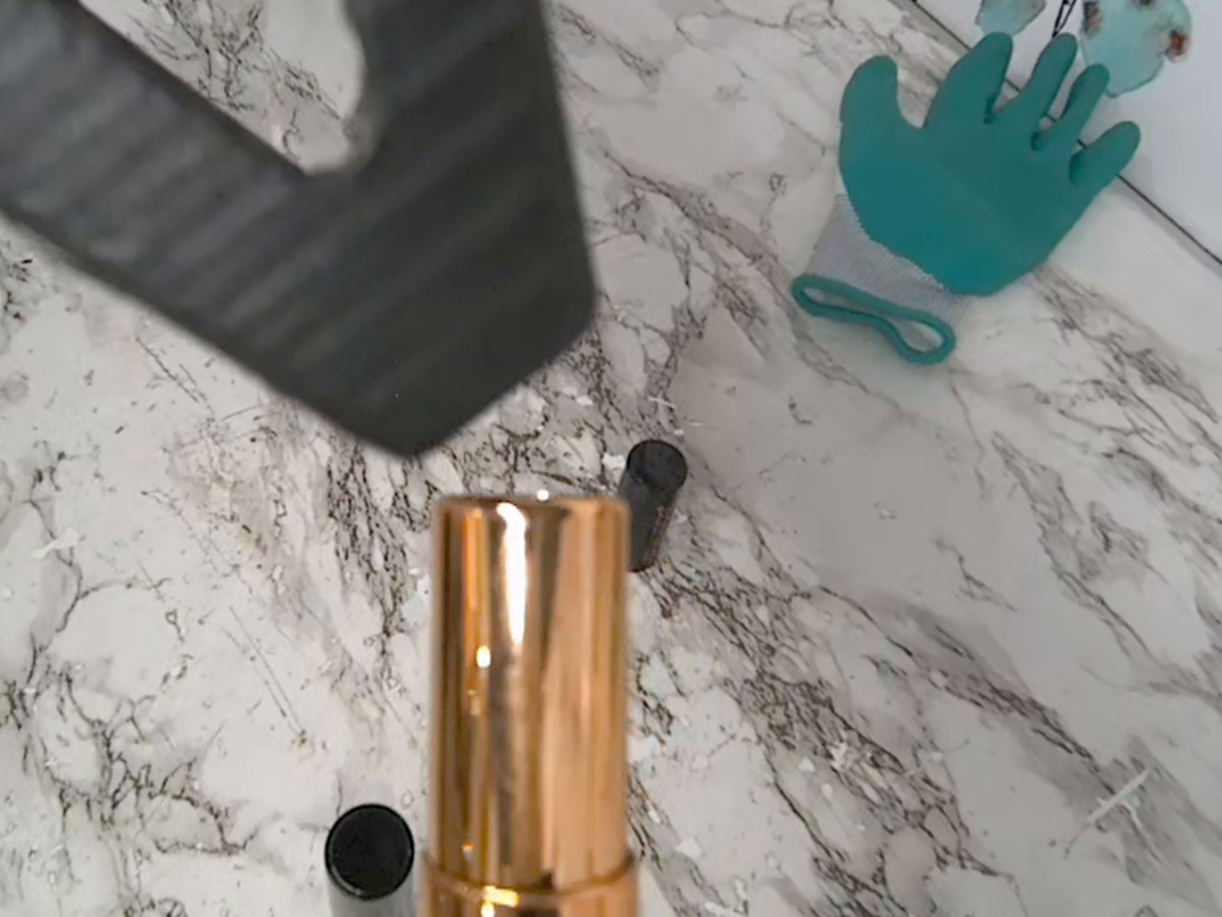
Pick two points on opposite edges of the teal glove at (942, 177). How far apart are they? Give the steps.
Physical size ≈ 11.6 cm
Endpoints: (846, 92), (1038, 263)
Size in pixels = sqrt((1038 - 846)^2 + (263 - 92)^2) = 257 px
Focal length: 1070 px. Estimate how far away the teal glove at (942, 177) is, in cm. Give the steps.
Depth = focal length * physical size / size in pixels = 1070 * 11.6 / 257 = 48.3 cm
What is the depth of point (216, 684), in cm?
33.0
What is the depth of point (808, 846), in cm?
32.1
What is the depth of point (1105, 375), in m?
0.45
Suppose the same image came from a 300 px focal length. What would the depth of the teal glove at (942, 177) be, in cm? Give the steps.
Depth = focal length * physical size / size in pixels = 300 * 11.6 / 257 = 13.5 cm
